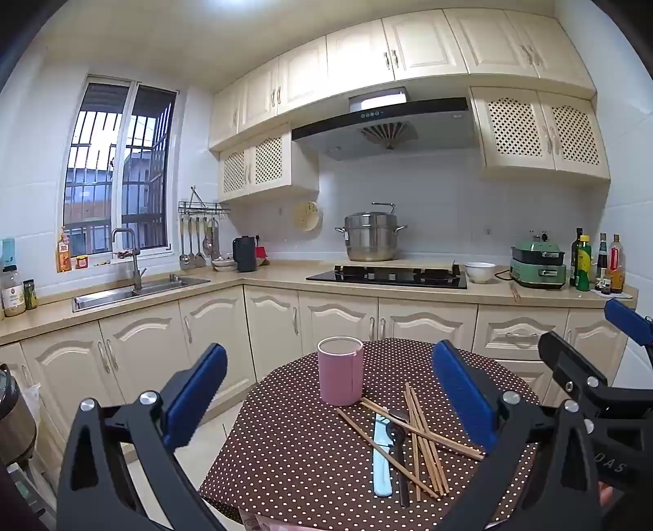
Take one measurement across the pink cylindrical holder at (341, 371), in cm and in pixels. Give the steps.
Physical size ≈ 7.8 cm
Endpoints: (318, 371), (363, 371)
Size in the image = 363 − 318 = 45 px
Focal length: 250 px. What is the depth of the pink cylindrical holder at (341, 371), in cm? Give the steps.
Distance from the camera = focal length × physical size / size in the image = 250 × 7.8 / 45 = 43.3 cm
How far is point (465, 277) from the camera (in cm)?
106.7
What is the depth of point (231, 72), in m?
1.38
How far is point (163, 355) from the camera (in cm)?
94.5
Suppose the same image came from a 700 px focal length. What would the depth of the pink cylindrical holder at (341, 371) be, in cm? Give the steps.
Distance from the camera = focal length × physical size / size in the image = 700 × 7.8 / 45 = 121.3 cm
